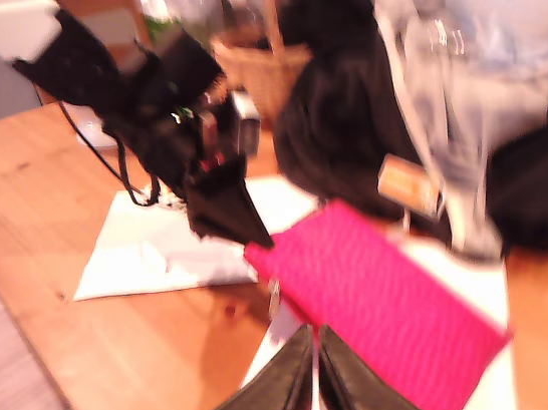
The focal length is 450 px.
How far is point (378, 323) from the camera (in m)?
0.358
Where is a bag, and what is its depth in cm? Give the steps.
Pixel: (381, 302)
Edge pixels: (285, 231), (480, 378)
Size in the image = √((480 - 285)² + (378 - 231)²) = 244 px
Physical size ≈ 20.2 cm
Depth = focal length × physical size / size in the image = 450 × 20.2 / 244 = 37.3 cm
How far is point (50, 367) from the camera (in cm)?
39.8
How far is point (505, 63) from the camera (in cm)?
53.9
